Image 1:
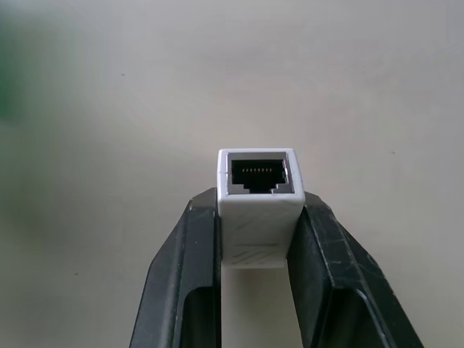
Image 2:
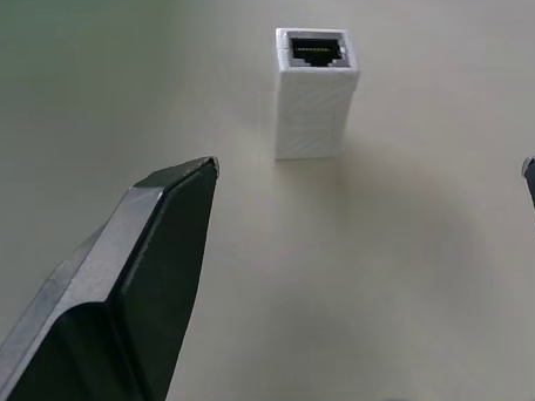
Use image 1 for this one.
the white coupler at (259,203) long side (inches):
1.3
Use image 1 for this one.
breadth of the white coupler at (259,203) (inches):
0.8
